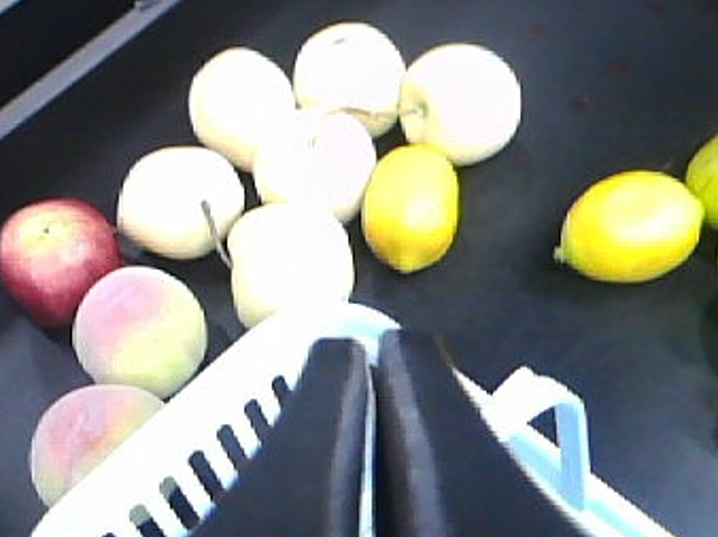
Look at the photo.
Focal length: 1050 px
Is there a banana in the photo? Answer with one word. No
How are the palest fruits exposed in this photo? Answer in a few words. Overexposed, nearly washed out to white.
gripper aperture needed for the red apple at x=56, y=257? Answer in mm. 73 mm
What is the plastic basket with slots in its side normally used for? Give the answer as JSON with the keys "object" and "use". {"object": "plastic basket", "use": "holding and carrying items"}
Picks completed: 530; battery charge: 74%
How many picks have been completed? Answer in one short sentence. 530 picks have been completed.
